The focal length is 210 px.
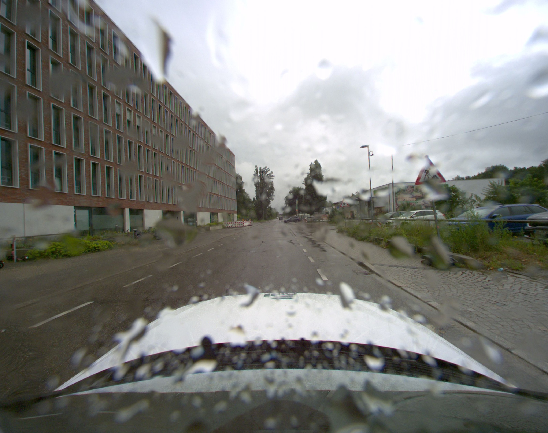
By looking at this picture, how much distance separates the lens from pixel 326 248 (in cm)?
1016

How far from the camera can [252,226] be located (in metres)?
45.8

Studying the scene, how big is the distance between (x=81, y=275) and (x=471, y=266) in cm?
1138

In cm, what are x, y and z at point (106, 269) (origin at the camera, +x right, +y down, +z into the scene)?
(-614, 193, 733)

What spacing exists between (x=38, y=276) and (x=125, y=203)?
54.7ft

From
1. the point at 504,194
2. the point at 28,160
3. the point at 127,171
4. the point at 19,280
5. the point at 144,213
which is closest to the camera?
the point at 19,280

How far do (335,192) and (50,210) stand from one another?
69.9 feet

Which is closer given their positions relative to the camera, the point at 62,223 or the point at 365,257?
the point at 365,257

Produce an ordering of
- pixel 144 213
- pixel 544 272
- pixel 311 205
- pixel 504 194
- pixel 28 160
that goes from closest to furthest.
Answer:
pixel 544 272 → pixel 28 160 → pixel 144 213 → pixel 504 194 → pixel 311 205

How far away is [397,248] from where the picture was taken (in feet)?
26.5

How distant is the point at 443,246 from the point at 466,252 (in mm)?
741

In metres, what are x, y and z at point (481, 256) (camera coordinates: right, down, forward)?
(5.55, 1.11, 5.58)

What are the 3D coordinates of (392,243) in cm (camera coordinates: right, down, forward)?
(479, 115, 859)

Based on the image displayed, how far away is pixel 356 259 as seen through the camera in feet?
23.8

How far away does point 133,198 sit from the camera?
73.0ft

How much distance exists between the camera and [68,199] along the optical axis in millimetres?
15658

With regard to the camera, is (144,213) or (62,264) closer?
(62,264)

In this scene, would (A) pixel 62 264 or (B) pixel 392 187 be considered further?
(A) pixel 62 264

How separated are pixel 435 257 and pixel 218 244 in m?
12.7

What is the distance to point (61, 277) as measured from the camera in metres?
6.45

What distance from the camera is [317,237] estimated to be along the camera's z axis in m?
15.5

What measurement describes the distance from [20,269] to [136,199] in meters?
16.5

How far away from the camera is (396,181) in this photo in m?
5.84
